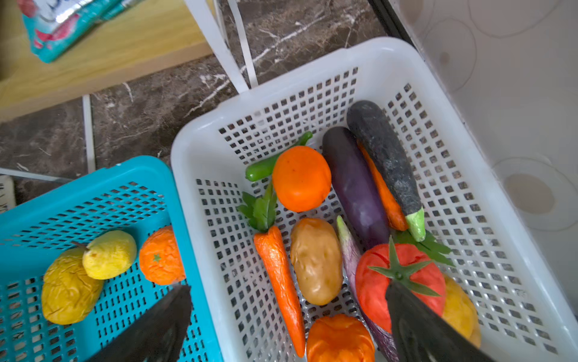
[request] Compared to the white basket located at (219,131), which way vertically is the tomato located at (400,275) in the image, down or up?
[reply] Down
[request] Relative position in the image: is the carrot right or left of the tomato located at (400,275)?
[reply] Left
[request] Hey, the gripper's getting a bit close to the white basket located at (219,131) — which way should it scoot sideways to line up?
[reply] Left
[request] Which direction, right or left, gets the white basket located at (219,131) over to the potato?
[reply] Right
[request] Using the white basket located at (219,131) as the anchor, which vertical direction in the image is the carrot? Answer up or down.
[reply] Down
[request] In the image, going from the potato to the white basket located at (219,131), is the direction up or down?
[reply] Up
